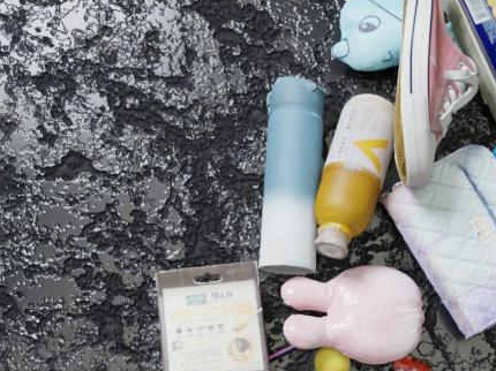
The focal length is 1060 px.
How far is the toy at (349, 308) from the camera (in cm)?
116.2
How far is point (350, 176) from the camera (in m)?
1.130
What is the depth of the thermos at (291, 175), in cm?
118.4
